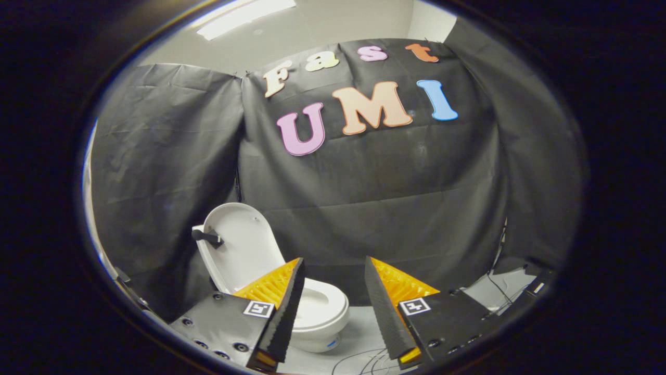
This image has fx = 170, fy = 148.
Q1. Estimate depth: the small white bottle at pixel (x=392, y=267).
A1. Not in frame.

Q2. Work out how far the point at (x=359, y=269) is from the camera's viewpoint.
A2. 0.855 m.

